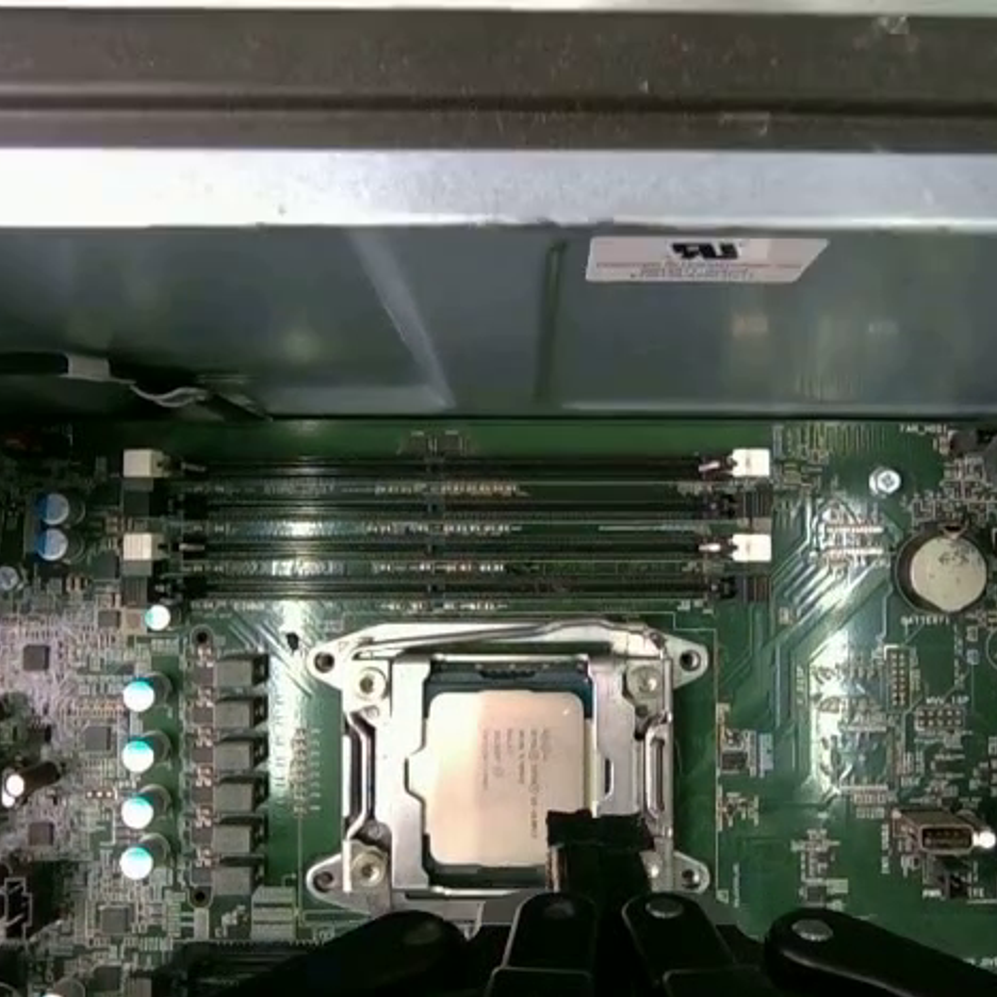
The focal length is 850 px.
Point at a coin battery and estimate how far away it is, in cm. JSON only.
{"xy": [938, 567], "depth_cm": 21.5}
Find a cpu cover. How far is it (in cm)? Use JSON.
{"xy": [373, 714], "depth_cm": 21.4}
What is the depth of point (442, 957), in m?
0.102
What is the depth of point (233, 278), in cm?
13.1
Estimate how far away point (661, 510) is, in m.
0.217
